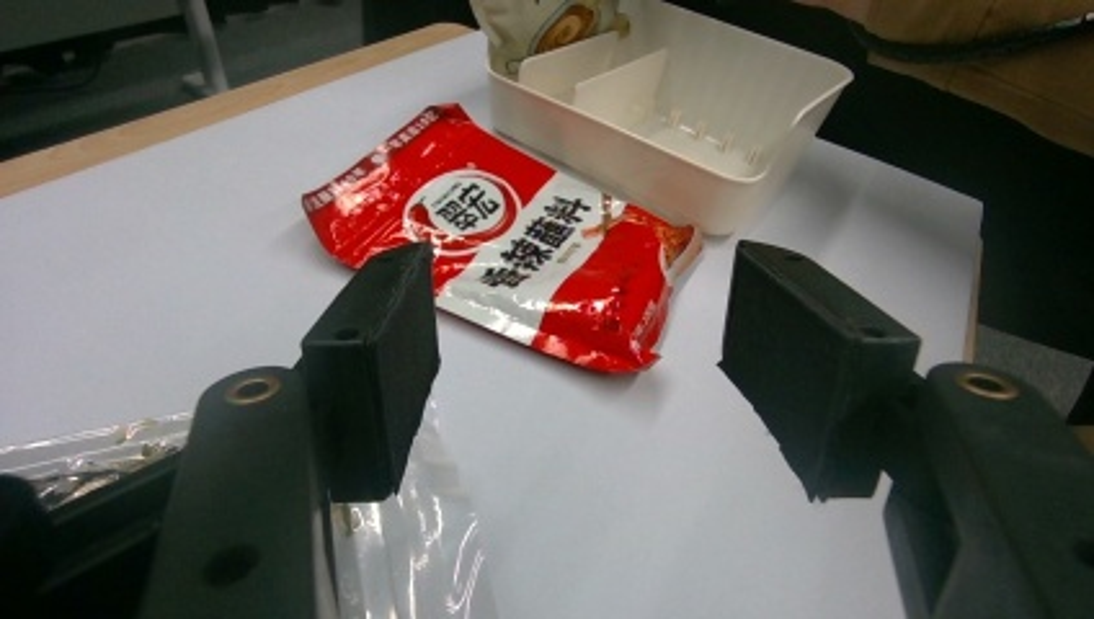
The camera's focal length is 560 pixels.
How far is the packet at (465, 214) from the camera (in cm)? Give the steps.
Real size ~ 20.9 cm
Opposite edges: (357, 165), (667, 307)
Size in the image = sqrt((667 - 357)**2 + (307 - 165)**2) = 341 px
Distance from the camera = focal length * real size / size in the image = 560 * 20.9 / 341 = 34.3 cm
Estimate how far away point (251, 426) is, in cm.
6.7
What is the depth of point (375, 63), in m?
0.549
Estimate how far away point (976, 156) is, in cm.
50.4
